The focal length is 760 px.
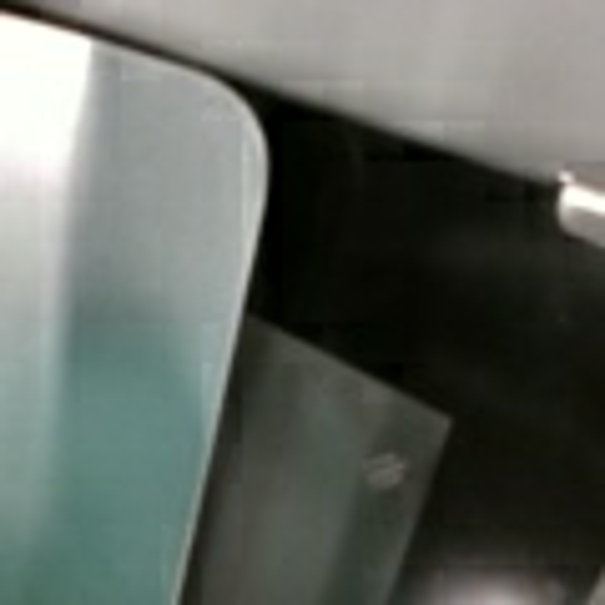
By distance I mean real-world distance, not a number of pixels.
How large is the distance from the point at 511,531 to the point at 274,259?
0.120ft

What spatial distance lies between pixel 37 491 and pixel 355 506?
0.04 m

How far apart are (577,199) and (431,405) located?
0.02 m

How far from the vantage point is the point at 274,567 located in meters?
0.09

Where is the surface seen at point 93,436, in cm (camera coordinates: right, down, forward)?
(-2.8, 1.3, 9.1)

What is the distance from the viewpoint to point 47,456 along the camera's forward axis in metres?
0.10

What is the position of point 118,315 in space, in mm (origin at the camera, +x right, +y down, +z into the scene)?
(-23, -1, 86)

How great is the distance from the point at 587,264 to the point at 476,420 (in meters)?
0.02

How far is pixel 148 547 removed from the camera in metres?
0.09

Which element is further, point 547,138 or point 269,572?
point 269,572

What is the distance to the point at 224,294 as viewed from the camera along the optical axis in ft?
0.26

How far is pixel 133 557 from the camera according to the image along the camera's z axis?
92 millimetres

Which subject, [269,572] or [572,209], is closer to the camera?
[572,209]

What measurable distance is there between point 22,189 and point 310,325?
1.43 inches

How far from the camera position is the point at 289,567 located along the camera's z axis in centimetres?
9.0

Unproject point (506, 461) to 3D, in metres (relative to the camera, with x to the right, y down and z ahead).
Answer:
(0.017, 0.013, 0.072)

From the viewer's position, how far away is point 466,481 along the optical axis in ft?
0.24

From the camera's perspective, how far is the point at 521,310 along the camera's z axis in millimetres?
69

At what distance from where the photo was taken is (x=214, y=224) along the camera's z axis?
0.256 ft
